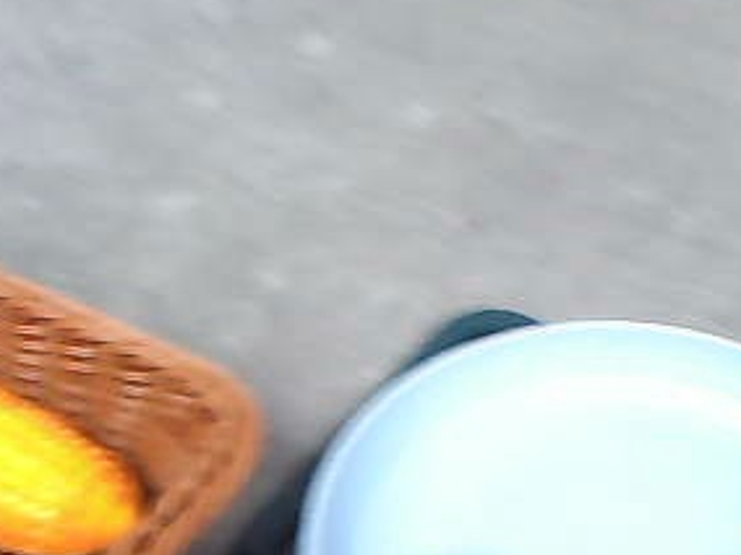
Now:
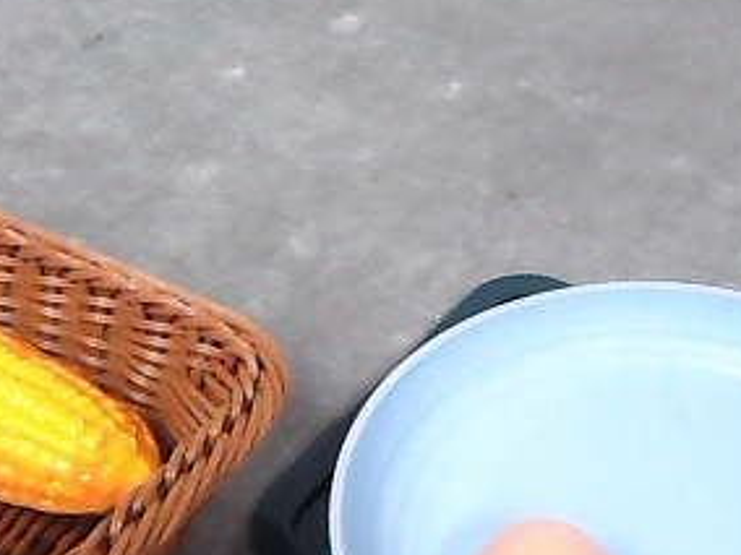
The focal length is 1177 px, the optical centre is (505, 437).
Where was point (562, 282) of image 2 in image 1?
[528, 318]
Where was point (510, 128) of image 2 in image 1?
[477, 157]
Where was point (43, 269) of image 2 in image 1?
[22, 319]
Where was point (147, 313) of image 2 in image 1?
[126, 364]
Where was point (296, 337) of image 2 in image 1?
[271, 376]
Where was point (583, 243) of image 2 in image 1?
[545, 274]
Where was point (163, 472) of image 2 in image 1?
[147, 525]
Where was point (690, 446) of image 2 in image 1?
[649, 482]
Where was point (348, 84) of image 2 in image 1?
[319, 111]
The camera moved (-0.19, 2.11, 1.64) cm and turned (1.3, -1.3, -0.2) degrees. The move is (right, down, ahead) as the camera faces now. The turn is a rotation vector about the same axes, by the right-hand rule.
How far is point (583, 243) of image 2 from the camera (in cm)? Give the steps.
Match in image 1: (545, 274)
Lens distortion: small
Corrected for the turn = (545, 274) rotated by (-1.3, 1.3, 0.2) degrees = (572, 301)
Disparity in y = 301 - 243 = 58 px
Pixels from centre = 301 - 437 = -136 px
Depth = (focal length * move down - pixels from centre * move ahead) / disparity = (1177 * 2.11 - (-136) * 1.64) / 58 = (2483.47 - (-223.04)) / 58 = 2706.51 / 58 = 46.7 cm
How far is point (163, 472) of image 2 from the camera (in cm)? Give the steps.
Match in image 1: (147, 525)
Lens distortion: small
Corrected for the turn = (147, 525) rotated by (-1.3, 1.3, 0.2) degrees = (175, 550)
Disparity in y = 550 - 472 = 78 px
Pixels from centre = 550 - 437 = 113 px
Depth = (focal length * move down - pixels from centre * move ahead) / disparity = (1177 * 2.11 - 113 * 1.64) / 78 = (2483.47 - 185.32) / 78 = 2298.15 / 78 = 29.5 cm
